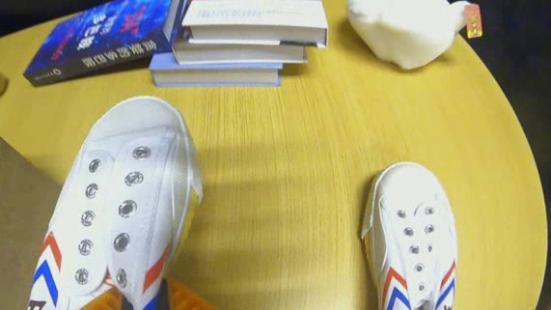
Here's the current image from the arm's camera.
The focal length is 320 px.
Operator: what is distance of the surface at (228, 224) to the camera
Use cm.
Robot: 29.6 cm
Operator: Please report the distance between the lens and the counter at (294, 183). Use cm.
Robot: 32.3 cm
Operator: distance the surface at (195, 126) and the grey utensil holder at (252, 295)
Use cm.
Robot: grey utensil holder not found
